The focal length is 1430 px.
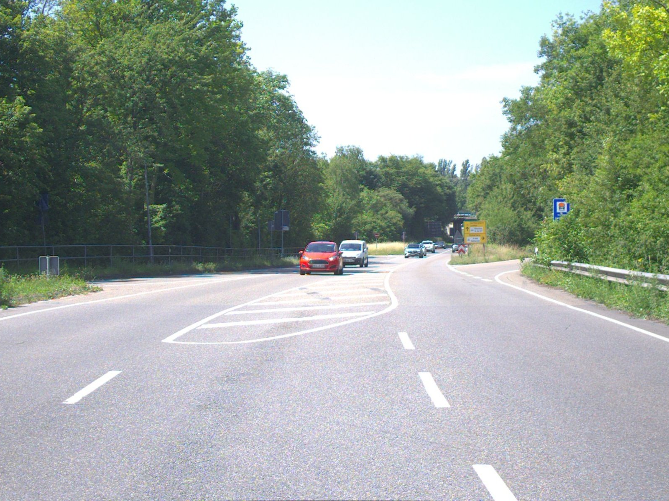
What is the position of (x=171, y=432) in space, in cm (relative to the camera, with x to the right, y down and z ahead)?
(-121, 134, 1059)

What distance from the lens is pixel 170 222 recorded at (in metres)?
73.9

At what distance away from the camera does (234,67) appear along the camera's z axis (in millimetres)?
72067

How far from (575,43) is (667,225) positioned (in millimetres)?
32988

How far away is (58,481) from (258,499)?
49.8 inches

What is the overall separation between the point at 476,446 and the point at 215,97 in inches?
2456

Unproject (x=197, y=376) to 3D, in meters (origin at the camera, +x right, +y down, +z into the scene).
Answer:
(-1.38, 1.26, 14.41)

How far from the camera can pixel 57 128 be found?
54070 mm

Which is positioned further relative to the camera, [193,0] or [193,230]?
[193,230]

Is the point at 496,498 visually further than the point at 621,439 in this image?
No

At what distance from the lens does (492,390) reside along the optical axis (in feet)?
43.8

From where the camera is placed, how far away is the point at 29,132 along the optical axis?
54387 millimetres

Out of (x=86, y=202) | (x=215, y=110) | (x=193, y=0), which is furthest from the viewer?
(x=215, y=110)

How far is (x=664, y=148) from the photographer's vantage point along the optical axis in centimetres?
3832

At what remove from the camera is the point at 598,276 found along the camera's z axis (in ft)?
113

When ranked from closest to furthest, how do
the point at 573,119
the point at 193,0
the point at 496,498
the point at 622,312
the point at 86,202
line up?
the point at 496,498 < the point at 622,312 < the point at 573,119 < the point at 86,202 < the point at 193,0

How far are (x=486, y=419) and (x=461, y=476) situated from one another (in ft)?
9.21

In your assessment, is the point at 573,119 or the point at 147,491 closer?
the point at 147,491

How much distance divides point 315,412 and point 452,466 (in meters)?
2.68

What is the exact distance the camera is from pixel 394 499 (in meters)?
7.97

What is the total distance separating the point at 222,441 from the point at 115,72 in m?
60.1

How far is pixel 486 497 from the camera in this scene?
8.05 metres

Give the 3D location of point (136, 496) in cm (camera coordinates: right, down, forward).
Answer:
(-110, 136, 799)
